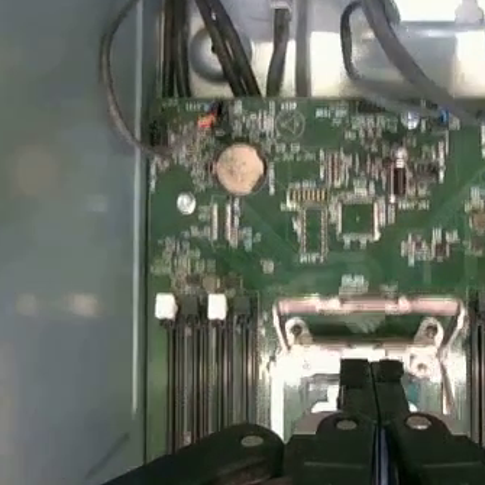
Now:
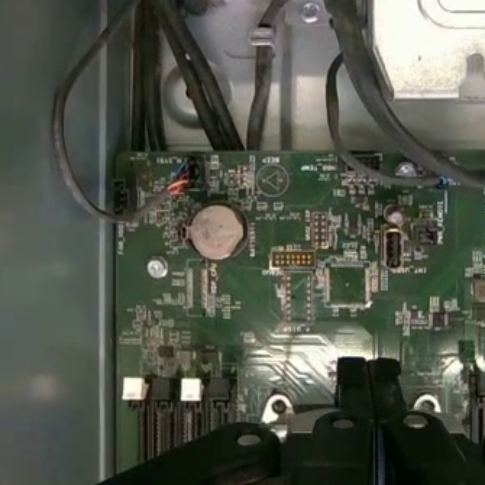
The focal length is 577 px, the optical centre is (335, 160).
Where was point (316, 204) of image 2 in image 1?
[329, 146]
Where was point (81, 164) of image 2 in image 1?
[122, 103]
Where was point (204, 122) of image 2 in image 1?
[228, 74]
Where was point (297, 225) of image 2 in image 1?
[312, 164]
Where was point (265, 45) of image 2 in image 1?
[283, 8]
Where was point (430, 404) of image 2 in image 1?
[433, 329]
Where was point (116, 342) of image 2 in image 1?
[148, 270]
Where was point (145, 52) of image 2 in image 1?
[174, 16]
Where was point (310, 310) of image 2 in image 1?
[324, 242]
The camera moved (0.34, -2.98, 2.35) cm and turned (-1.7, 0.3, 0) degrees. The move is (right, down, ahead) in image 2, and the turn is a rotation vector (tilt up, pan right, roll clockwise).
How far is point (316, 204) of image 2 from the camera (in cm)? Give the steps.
Same point in image 1: (329, 146)
Lens distortion: small
With the camera's turn undone = (329, 146) rotated by (1.7, -0.3, 0) degrees = (326, 129)
Disparity in y = 129 - 204 = -75 px
Pixels from centre = 129 - 160 = -31 px
Depth = (focal length × move down - pixels from centre × move ahead) / disparity = (577 × (-2.98) - (-31) × 2.35) / (-75) = (-1719.46 - (-72.85)) / (-75) = -1646.61 / (-75) = 22.0 cm
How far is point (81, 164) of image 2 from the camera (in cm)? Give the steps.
Same point in image 1: (122, 103)
Lens distortion: small
With the camera's turn undone = (122, 103) rotated by (1.7, -0.3, 0) degrees = (118, 86)
Disparity in y = 86 - 164 = -78 px
Pixels from centre = 86 - 160 = -74 px
Depth = (focal length × move down - pixels from centre × move ahead) / disparity = (577 × (-2.98) - (-74) × 2.35) / (-78) = (-1719.46 - (-173.9)) / (-78) = -1545.56 / (-78) = 19.8 cm
